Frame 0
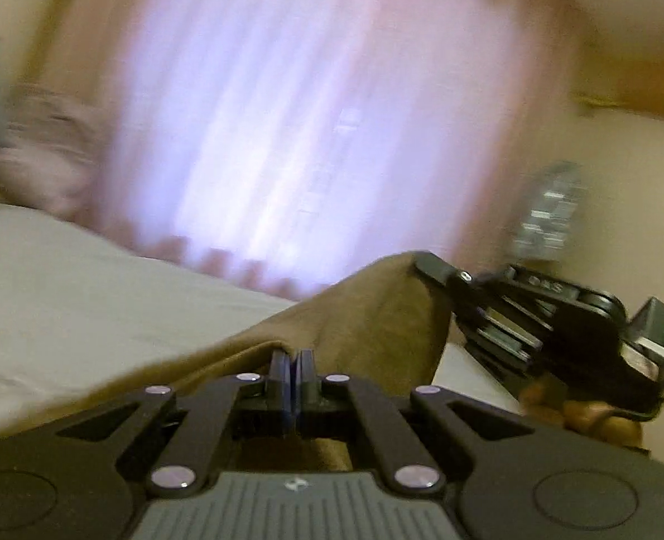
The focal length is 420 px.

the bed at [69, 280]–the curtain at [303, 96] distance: 1.3m.
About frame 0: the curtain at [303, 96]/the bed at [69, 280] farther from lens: The curtain.
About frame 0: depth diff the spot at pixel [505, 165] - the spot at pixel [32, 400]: 1.7m.
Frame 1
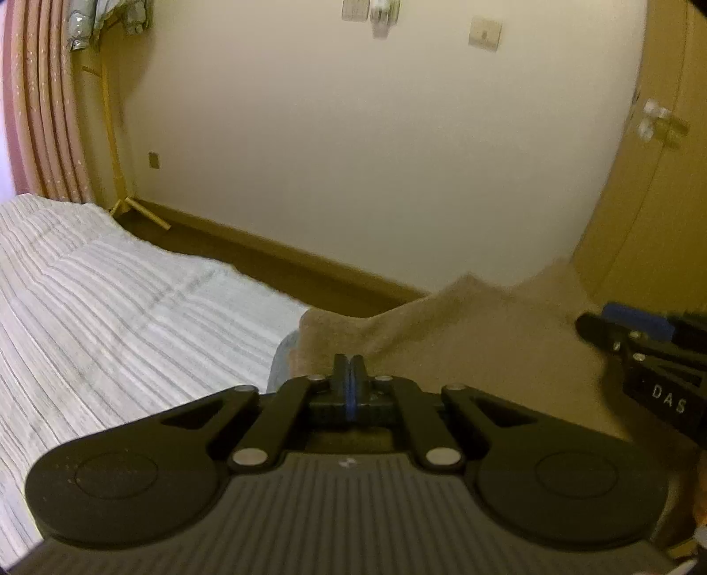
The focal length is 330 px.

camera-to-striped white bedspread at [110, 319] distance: 0.4m.
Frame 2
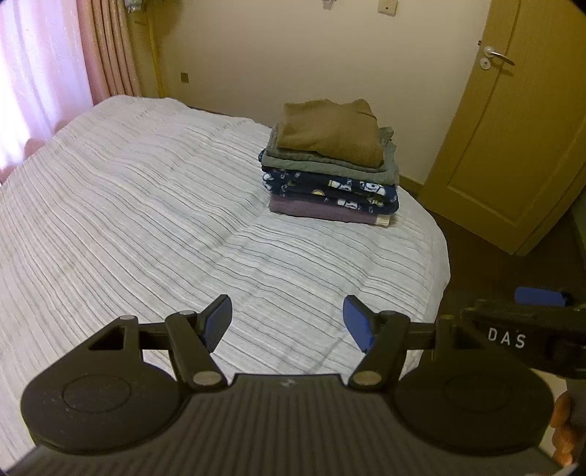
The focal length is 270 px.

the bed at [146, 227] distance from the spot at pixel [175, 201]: 0.1m.
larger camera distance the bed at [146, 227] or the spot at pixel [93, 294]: The bed at [146, 227].
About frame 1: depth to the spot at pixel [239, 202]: 1.4m.
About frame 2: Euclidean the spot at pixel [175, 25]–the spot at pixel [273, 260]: 2.0m.
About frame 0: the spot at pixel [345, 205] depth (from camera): 2.0m.
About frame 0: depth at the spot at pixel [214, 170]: 1.8m.
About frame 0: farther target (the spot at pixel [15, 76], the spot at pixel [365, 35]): The spot at pixel [365, 35].
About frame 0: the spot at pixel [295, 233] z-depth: 2.0m.
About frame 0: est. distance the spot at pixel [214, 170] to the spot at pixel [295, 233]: 0.5m.
